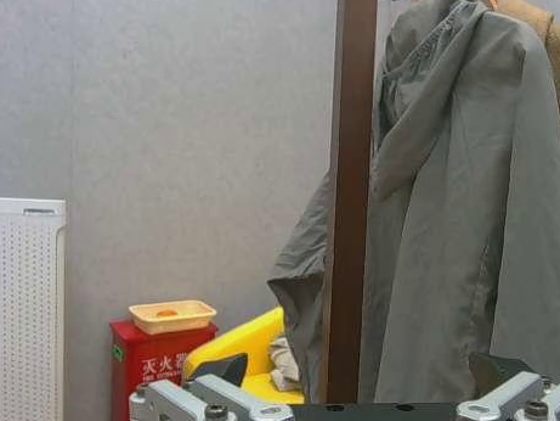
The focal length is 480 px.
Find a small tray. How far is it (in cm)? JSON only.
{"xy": [173, 314], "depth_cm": 184.0}
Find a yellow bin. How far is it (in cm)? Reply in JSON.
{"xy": [260, 336], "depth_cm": 187.3}
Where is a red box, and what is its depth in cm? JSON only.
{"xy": [163, 348], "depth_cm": 173.2}
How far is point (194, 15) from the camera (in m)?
1.898
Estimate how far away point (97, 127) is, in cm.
174.4
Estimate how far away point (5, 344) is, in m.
1.258
